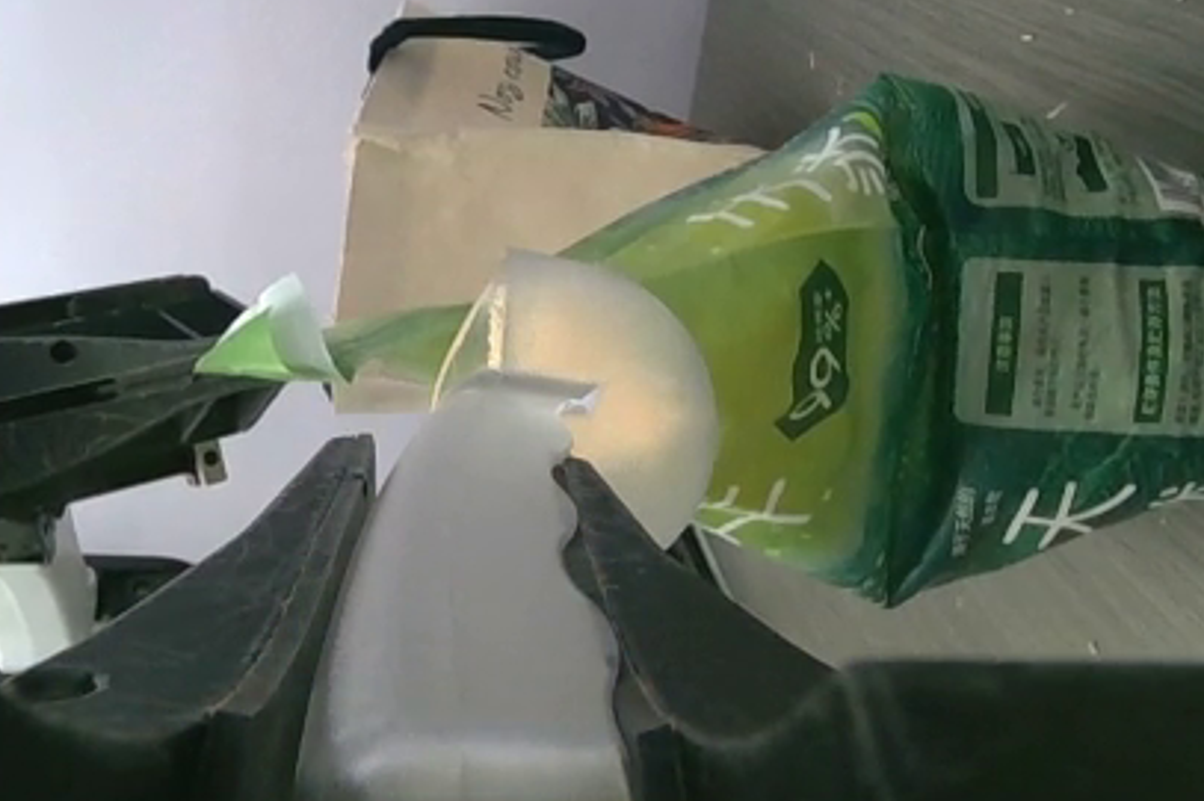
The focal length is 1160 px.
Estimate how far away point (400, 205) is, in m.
0.63
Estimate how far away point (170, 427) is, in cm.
40.3
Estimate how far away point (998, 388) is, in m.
0.32
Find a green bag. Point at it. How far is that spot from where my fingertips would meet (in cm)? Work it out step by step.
Where the fingertips would meet: at (458, 458), depth ≈ 14.9 cm
Green bag: at (992, 335), depth ≈ 31.4 cm
Ahead = object depth - fingertip depth = 31.4 - 14.9 = 16.5 cm
Right of the fingertips ≈ 14.2 cm
Down from the fingertips ≈ -1.3 cm
Straight-line distance = sqrt(ahead^2 + right^2 + down^2) = sqrt(16.5^2 + 14.2^2 + (-1.3)^2) = 21.8 cm
